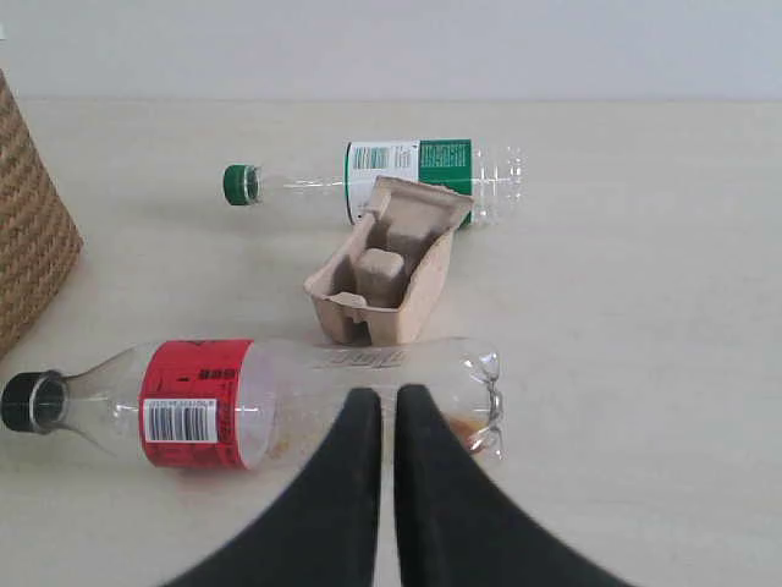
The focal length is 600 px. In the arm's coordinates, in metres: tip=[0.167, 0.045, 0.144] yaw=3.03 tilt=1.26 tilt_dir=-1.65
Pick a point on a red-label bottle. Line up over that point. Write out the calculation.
Red-label bottle: pixel (197, 404)
Where the gripper would land: below the picture
Offset right in the picture ≈ -0.094 m
Offset up in the picture ≈ 0.103 m
Picture right, in the arm's axes = (cos(yaw), sin(yaw)) = (cos(3.03), sin(3.03)) = (-0.994, 0.111)
Picture up, in the arm's axes = (-sin(yaw), cos(yaw)) = (-0.111, -0.994)
Move = offset right × picture right + offset up × picture up = -0.094 × (-0.994, 0.111) + 0.103 × (-0.111, -0.994) = (0.082, -0.113) m
Target = tip + move = (0.167, 0.045) + (0.082, -0.113) = (0.249, -0.068) m
Length of the move = √(0.082² + (-0.113)²) = 0.140 m
Lined up to begin with (within 0.02 m)? 0.140 ≥ 0.02, so no
